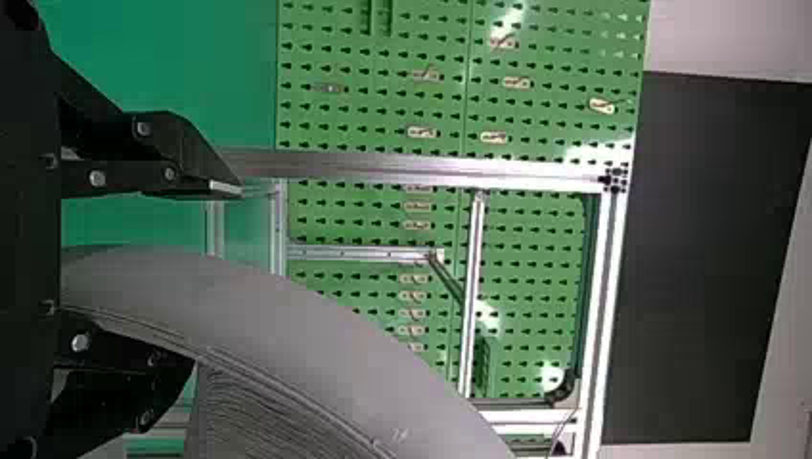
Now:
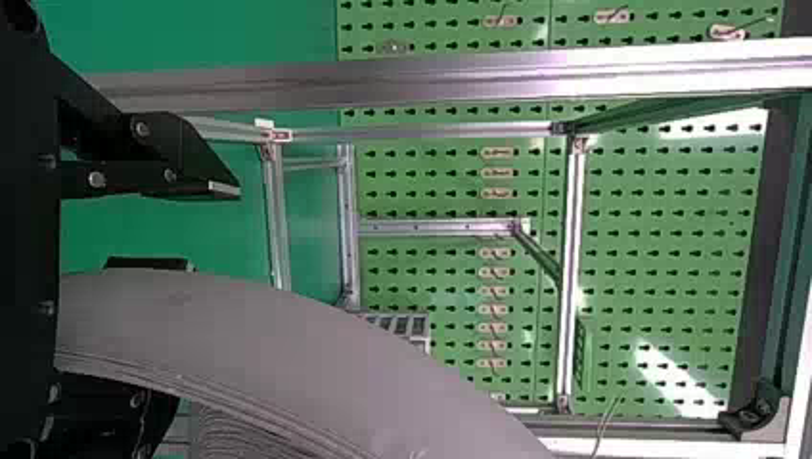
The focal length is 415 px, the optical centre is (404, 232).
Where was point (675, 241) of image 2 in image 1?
[563, 272]
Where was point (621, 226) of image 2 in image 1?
[521, 258]
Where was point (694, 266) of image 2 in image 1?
[578, 294]
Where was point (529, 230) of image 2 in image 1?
[443, 259]
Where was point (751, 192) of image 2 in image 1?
hidden
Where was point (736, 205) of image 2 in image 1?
hidden
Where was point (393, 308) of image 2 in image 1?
hidden
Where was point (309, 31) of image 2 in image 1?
[252, 69]
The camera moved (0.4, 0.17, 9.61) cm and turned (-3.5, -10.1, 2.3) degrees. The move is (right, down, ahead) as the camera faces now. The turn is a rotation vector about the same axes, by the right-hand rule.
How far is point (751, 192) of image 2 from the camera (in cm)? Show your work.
Match in image 1: hidden, so can't triangulate
Estimated depth ≈ 95.4 cm
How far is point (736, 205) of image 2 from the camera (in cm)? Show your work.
Match in image 1: hidden, so can't triangulate
Estimated depth ≈ 95.8 cm
